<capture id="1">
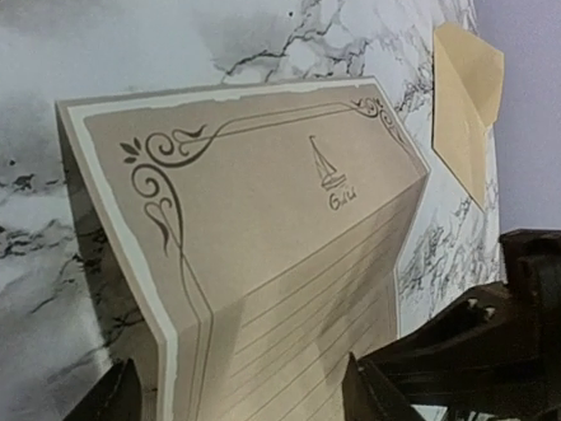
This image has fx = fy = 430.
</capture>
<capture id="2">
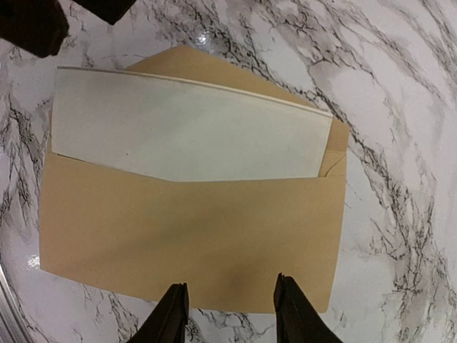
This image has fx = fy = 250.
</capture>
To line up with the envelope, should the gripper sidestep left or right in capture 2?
Left
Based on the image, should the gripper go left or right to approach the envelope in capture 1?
Right
